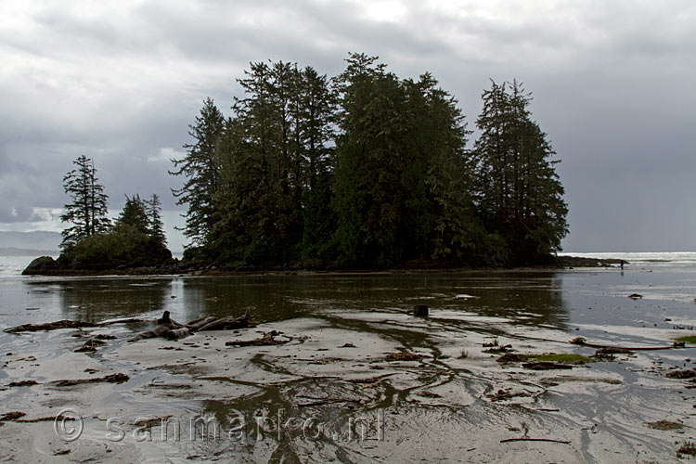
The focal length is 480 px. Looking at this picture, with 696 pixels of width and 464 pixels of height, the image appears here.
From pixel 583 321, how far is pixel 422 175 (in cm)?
3096

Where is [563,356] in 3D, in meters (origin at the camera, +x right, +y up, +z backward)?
(2.93, -1.69, -6.49)

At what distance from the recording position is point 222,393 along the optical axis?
5.07m

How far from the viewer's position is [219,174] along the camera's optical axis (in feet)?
172

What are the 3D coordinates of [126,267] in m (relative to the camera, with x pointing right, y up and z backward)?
(-21.56, -3.48, -46.59)

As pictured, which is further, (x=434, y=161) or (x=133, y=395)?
(x=434, y=161)

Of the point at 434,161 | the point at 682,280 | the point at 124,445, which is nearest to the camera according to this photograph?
the point at 124,445

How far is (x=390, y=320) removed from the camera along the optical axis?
10844 mm

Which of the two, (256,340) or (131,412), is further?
(256,340)

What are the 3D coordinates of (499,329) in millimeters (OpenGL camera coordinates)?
(2942, -1899, -9273)

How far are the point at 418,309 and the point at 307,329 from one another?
9.73 feet

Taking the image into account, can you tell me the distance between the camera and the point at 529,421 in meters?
4.06

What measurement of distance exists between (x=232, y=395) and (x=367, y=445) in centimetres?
191

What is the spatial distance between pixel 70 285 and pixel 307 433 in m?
28.5

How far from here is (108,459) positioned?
346 centimetres

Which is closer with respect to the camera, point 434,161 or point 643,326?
point 643,326

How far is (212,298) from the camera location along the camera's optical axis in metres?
17.6

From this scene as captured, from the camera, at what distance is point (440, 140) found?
43.9 meters

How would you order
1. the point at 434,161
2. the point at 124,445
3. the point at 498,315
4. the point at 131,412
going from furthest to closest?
the point at 434,161 → the point at 498,315 → the point at 131,412 → the point at 124,445

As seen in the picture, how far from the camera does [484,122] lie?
49469mm

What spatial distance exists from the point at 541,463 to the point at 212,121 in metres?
61.4

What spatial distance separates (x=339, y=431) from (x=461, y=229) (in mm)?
37131

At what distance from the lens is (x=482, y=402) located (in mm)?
4633
